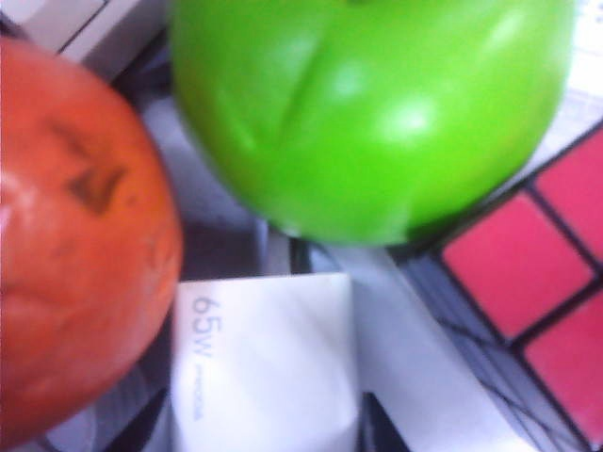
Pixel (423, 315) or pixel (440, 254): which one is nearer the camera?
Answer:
pixel (440, 254)
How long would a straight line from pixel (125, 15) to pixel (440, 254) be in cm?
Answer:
about 11.0 centimeters
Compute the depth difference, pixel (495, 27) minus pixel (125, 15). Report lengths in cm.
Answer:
about -6.0 centimeters
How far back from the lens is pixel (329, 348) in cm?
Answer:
about 8.5 centimeters
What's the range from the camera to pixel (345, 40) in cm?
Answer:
about 6.2 centimeters
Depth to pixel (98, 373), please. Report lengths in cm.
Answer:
about 7.1 centimeters
